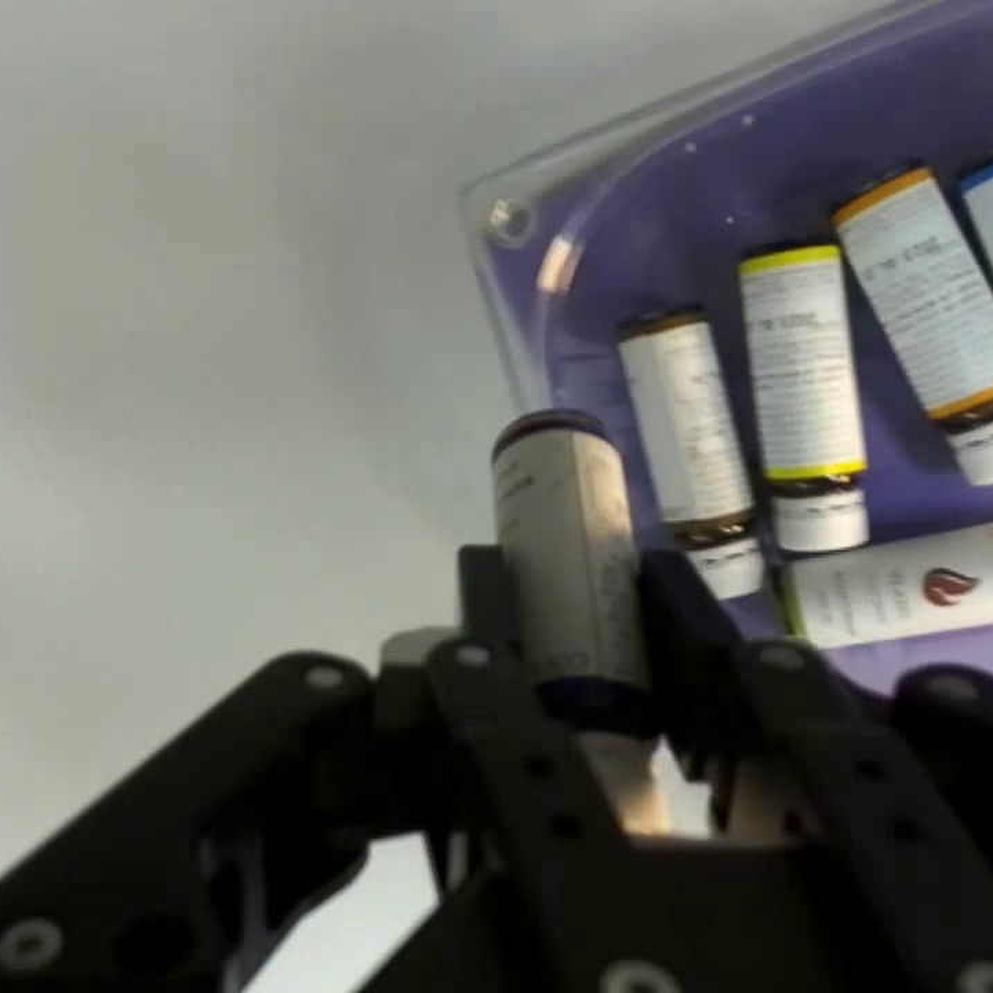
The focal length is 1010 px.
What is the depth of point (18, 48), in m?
0.364
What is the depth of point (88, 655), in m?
0.391
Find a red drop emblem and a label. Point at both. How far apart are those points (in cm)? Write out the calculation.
Red drop emblem: at (948, 584), depth: about 24.6 cm
Label: at (948, 328), depth: about 23.8 cm
Offset in the image plane: about 6.1 cm
Depth offset = 24.6 - 23.8 = 0.8 cm
Distance = sqrt(offset in the image plane^2 + depth offset^2) = sqrt(6.1^2 + 0.8^2) = 6.2 cm
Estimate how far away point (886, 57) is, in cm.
25.6
